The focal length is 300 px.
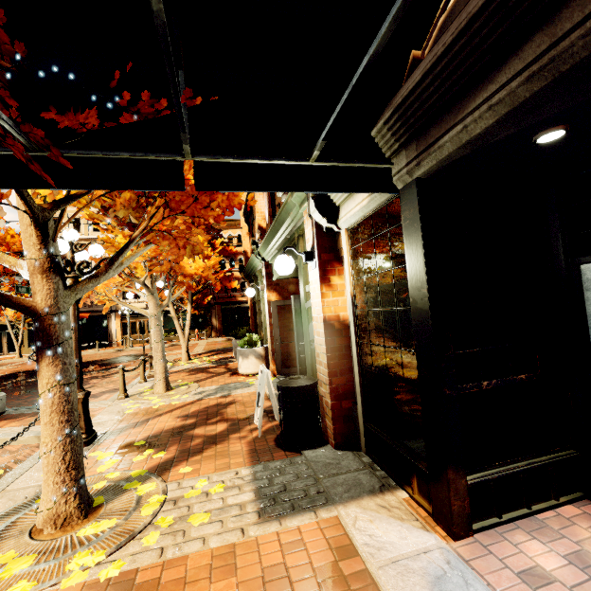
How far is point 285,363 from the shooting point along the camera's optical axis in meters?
9.11

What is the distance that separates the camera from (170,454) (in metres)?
4.52

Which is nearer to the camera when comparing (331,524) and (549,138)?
(549,138)

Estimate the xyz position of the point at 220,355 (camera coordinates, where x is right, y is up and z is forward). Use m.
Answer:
(-3.78, -3.02, 15.25)

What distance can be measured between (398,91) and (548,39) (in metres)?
1.27

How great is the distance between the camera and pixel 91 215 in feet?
27.0

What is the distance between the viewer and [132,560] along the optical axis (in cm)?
253

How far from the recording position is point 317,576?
7.43ft

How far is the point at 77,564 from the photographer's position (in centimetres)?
250

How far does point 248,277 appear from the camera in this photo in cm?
1364

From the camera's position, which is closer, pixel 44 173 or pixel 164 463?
pixel 44 173

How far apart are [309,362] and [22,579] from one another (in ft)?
13.5

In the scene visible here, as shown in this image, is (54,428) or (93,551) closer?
(93,551)

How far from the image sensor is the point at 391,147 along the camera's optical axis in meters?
2.70

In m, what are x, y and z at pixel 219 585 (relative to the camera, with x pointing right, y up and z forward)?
(-0.56, -2.14, 2.25)

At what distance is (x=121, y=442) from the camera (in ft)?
16.8

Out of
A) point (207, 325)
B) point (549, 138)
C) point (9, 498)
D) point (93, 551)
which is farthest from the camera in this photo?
point (207, 325)

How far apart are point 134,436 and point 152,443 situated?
647 millimetres

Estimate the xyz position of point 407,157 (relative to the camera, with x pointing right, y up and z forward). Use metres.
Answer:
(0.96, 1.18, 2.58)

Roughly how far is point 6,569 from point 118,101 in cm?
384

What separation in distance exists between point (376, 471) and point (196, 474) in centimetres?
224

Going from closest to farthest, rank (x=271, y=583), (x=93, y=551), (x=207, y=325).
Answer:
(x=271, y=583)
(x=93, y=551)
(x=207, y=325)

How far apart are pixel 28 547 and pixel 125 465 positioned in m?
1.54
